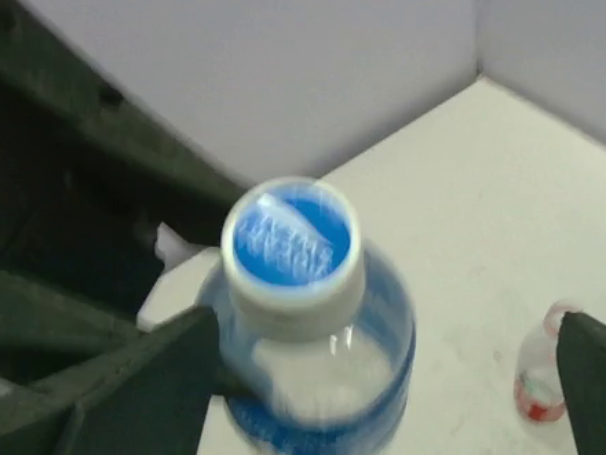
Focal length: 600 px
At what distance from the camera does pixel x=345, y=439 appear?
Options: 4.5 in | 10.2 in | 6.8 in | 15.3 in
6.8 in
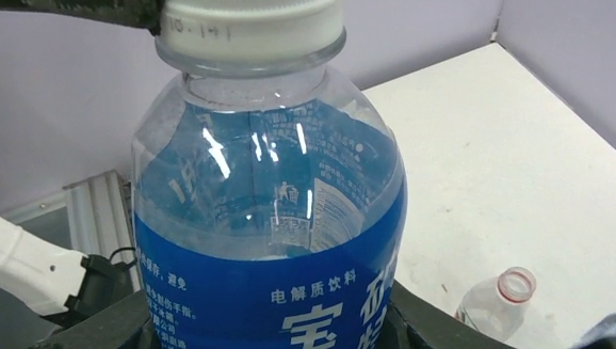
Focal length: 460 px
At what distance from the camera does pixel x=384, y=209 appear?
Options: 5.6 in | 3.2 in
3.2 in
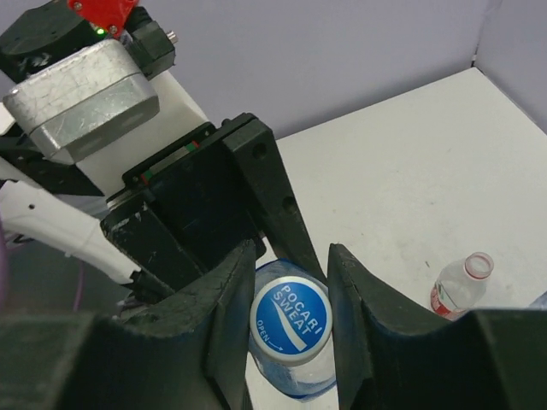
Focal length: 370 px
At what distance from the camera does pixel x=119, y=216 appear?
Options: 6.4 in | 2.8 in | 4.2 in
6.4 in
